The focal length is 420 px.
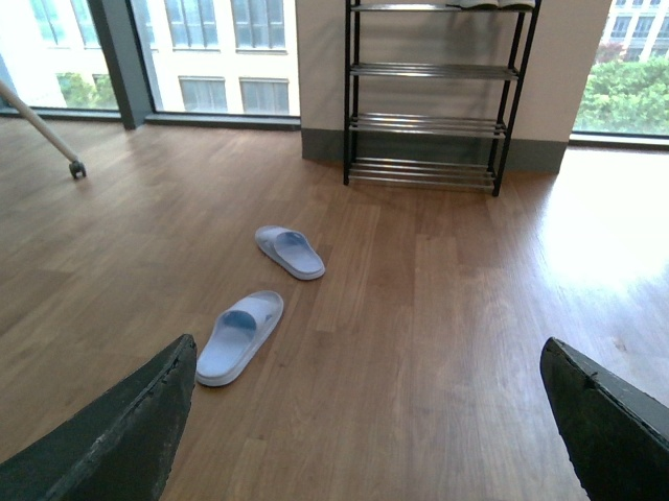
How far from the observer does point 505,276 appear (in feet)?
3.196

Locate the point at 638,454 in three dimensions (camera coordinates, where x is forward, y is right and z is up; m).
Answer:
(0.071, 0.052, -0.034)

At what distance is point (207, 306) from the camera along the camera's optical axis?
2.915ft

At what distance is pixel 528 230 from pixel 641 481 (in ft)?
3.943

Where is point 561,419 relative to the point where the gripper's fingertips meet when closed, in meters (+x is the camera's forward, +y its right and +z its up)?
(-0.010, 0.042, -0.013)

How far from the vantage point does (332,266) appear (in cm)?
100.8

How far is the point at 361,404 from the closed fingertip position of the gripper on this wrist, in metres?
0.627

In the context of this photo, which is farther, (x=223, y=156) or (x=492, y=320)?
(x=223, y=156)

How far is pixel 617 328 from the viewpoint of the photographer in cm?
82.2

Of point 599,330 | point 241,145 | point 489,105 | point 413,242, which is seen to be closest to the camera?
point 599,330

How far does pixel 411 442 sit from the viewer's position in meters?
0.629

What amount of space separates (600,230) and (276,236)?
0.902 meters

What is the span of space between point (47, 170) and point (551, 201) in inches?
69.18

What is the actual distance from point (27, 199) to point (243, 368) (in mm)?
1061

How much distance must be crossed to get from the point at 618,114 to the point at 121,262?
6.264ft

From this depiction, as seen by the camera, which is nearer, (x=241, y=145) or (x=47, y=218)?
(x=47, y=218)

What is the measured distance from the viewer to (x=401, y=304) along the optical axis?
2.922 ft

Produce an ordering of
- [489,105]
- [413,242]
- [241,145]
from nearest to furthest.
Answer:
[413,242] < [489,105] < [241,145]

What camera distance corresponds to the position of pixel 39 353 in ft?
2.556

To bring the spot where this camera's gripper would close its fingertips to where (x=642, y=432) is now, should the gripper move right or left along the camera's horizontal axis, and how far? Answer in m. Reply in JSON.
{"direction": "right", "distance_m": 0.044}

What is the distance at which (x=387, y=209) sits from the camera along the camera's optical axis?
1273 millimetres

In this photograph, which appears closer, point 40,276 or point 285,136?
point 40,276

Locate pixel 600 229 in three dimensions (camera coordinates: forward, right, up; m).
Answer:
(1.168, 0.752, 0.075)

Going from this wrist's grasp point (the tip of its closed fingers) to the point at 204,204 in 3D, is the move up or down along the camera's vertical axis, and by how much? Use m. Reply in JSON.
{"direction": "up", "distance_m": 0.182}

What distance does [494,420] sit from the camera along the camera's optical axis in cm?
65.7

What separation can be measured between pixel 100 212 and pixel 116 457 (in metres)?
1.360

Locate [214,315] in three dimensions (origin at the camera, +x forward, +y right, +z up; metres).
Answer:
(0.862, -0.249, -0.125)
